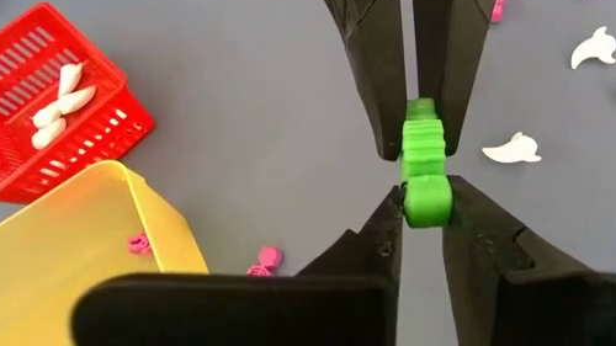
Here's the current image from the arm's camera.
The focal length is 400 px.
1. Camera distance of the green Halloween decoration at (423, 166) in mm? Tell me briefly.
Roughly 99 mm from the viewpoint.
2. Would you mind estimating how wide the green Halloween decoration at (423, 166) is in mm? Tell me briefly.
11 mm wide.
